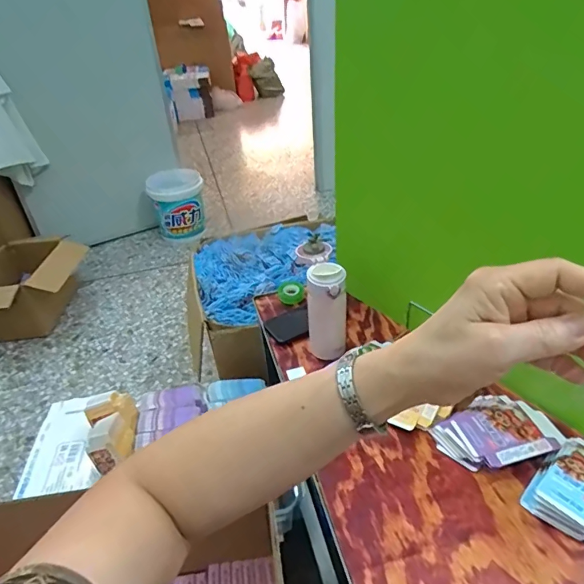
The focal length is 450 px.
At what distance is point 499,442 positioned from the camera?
0.645 metres

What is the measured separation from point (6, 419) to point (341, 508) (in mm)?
1478

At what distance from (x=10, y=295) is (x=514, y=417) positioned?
1.759 m

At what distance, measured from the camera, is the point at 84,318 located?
204.6cm

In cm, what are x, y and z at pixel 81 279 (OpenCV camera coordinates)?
(-107.9, -6.3, 230.8)

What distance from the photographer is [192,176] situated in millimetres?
2353

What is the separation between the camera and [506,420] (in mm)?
672

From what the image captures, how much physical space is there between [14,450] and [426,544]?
1.428 meters

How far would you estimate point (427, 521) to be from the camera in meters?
0.586

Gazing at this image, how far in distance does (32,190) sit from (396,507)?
7.288ft

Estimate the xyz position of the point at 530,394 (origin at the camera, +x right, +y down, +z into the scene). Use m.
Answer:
(0.469, 0.200, 0.885)

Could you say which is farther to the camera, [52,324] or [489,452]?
[52,324]

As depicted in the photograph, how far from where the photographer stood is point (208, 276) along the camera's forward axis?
125.9 cm

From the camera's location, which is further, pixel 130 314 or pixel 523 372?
pixel 130 314

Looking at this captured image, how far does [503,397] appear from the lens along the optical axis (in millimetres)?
713

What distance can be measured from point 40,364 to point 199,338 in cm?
105.5

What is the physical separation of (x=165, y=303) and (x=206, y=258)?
79.9cm

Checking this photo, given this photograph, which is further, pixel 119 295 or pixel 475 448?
pixel 119 295

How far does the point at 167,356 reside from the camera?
1786 millimetres

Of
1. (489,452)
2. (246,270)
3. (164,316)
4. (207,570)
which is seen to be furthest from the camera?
(164,316)

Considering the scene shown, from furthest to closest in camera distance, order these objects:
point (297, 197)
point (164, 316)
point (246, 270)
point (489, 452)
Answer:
point (297, 197) → point (164, 316) → point (246, 270) → point (489, 452)

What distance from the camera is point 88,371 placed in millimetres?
1755

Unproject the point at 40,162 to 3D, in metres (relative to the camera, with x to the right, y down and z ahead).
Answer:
(-1.165, -0.603, 2.090)
